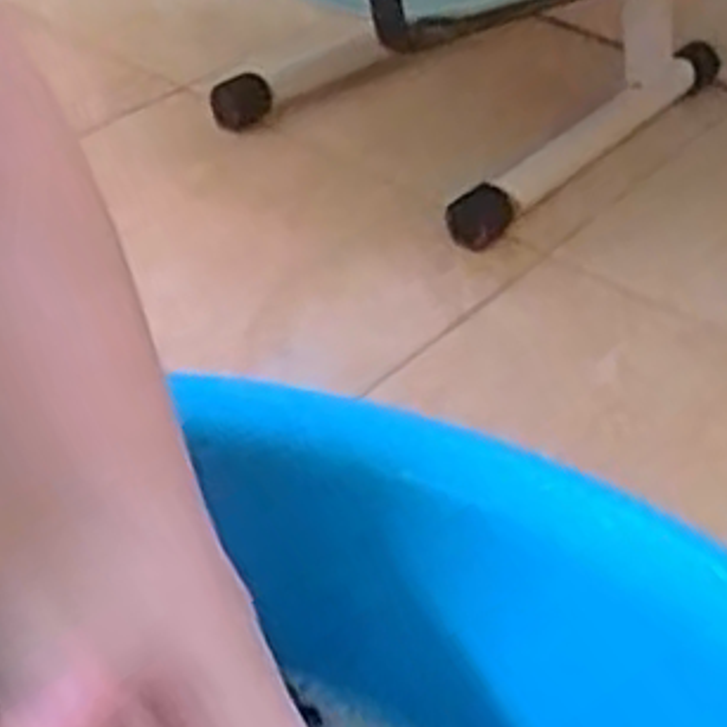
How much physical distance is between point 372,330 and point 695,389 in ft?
0.578

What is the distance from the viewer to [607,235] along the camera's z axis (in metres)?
0.805

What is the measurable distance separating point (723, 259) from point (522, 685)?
1.547 ft

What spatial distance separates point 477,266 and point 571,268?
0.055 metres

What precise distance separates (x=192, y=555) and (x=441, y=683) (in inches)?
5.53

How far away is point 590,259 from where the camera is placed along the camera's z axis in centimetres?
77.5

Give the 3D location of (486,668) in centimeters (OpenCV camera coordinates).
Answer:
(3.7, 9.2, 39.3)

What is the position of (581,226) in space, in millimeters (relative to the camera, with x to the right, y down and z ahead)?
(135, -84, 810)

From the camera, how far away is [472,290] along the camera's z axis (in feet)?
2.442

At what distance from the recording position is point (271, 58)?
1.016 metres

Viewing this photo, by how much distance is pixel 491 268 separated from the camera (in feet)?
2.488

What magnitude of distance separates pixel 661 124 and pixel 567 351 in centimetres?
26.8

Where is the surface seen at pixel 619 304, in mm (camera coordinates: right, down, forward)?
(144, -33, 733)

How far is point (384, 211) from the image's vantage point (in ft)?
2.695

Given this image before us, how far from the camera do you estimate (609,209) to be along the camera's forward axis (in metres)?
0.832

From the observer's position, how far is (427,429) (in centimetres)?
38.5

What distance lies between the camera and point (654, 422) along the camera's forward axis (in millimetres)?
669
